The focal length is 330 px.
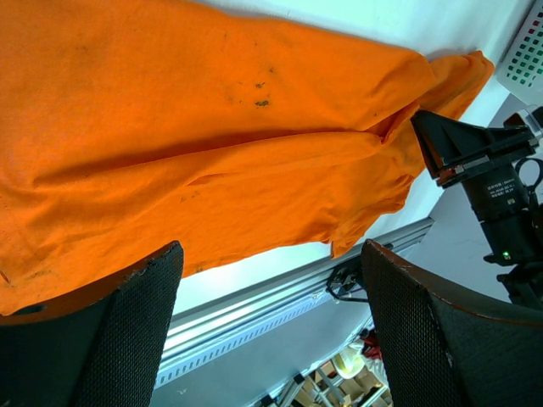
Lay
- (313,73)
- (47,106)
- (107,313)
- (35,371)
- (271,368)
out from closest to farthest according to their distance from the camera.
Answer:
1. (35,371)
2. (107,313)
3. (47,106)
4. (313,73)
5. (271,368)

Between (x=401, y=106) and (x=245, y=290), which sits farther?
(x=245, y=290)

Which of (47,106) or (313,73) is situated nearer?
(47,106)

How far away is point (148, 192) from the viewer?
0.233 metres

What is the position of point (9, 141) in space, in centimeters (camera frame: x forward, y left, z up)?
(17.8, 14.4, 3.5)

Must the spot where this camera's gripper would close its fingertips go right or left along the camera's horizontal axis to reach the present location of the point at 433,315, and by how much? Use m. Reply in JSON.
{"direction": "right", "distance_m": 0.041}

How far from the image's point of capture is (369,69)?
32.7cm

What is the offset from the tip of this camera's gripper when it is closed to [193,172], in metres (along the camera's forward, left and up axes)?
(0.093, 0.057, 0.042)

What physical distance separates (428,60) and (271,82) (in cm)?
24.0

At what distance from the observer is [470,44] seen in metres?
0.434

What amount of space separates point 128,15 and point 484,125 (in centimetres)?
70.6

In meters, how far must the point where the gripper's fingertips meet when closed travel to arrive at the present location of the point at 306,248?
0.356

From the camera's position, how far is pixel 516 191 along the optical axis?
14.39 inches

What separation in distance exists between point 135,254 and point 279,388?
0.810 meters

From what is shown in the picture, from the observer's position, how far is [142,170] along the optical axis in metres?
0.225

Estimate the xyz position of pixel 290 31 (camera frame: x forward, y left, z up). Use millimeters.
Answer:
(243, -12, 129)

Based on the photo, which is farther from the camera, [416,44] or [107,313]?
[416,44]

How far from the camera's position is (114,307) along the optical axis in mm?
85

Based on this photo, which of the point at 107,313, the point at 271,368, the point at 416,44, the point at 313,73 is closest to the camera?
the point at 107,313

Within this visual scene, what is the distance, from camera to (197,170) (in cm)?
24.4

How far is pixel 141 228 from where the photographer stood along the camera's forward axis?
10.88 inches

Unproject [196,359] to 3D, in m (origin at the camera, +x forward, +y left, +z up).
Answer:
(0.487, 0.115, -0.227)

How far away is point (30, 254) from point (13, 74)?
4.73 inches

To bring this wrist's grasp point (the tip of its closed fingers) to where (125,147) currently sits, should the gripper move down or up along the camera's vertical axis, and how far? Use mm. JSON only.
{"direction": "up", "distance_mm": 57}

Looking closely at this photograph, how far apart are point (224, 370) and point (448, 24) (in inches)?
24.21

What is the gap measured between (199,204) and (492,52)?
48.8 centimetres

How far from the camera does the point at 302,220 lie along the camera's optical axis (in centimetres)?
43.4
